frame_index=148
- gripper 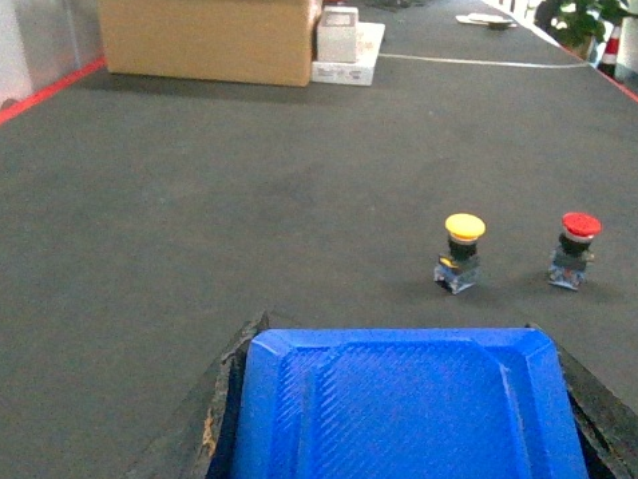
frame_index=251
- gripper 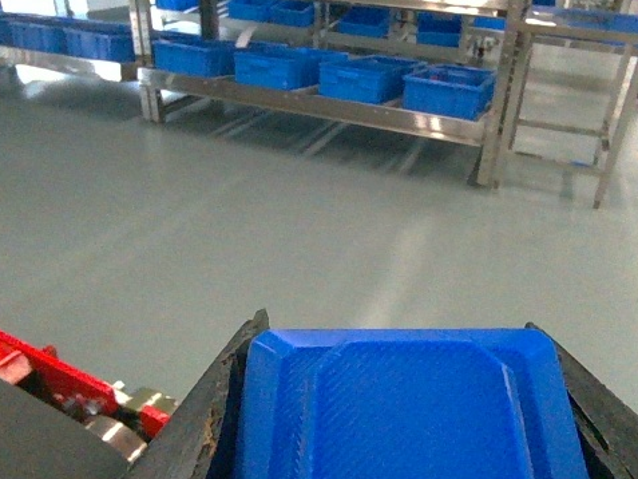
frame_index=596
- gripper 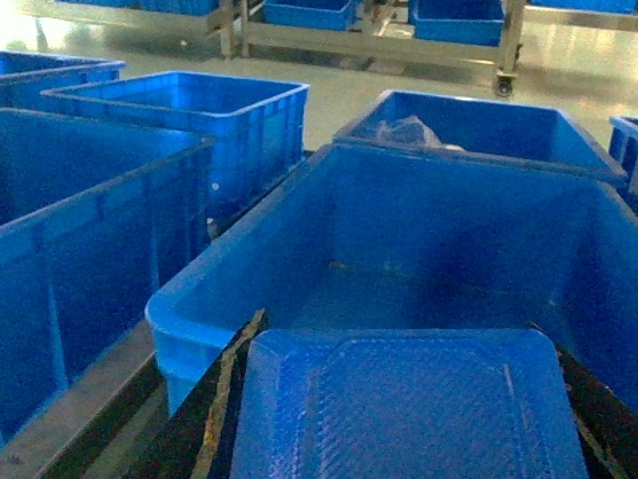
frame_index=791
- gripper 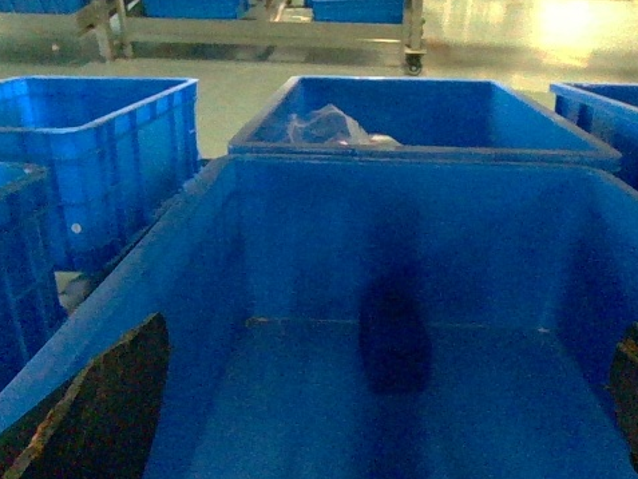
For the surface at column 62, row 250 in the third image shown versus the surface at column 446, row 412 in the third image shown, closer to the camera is the surface at column 446, row 412 in the third image shown.
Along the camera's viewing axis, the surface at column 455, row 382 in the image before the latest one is 6.7 centimeters out.
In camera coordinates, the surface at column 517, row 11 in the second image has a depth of 218.4 centimeters.
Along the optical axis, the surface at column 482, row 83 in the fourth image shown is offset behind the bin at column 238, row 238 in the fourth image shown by 39.2 centimeters.
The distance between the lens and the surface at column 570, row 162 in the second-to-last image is 82.9 centimeters.
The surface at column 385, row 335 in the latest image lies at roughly 42.7 centimeters from the camera.
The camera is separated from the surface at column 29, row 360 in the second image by 49.5 centimeters.
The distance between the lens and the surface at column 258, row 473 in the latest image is 36.3 centimeters.
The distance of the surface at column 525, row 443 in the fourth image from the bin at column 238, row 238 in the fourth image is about 27.7 centimeters.
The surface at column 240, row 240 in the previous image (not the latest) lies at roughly 38.5 centimeters from the camera.
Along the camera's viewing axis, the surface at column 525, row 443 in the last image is 38.0 centimeters out.
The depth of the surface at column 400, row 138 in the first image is 96.7 centimeters.
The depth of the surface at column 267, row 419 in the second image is 7.6 centimeters.
